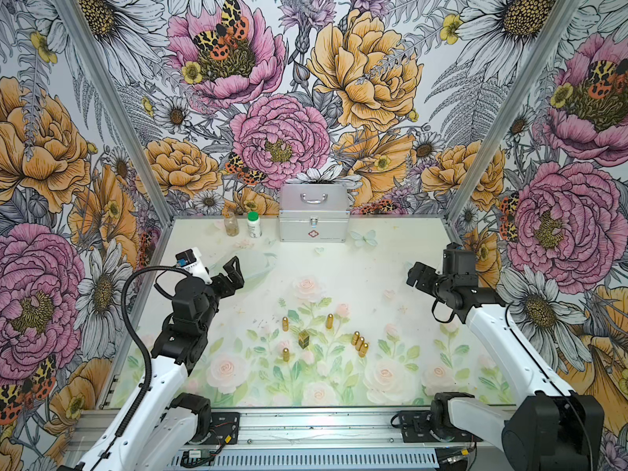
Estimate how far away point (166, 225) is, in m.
1.27
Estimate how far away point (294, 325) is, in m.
0.94
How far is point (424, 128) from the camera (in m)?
0.98
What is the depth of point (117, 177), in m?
0.94
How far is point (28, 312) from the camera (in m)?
0.62
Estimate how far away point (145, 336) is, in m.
0.92
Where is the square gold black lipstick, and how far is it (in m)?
(303, 337), 0.840 m
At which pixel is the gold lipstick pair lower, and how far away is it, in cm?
(362, 348), 84.7 cm
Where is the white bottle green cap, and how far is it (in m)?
(253, 222), 1.118 m
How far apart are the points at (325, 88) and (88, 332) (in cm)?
95.8
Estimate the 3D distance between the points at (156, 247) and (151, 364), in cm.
78.0
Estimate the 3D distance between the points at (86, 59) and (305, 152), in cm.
66.2
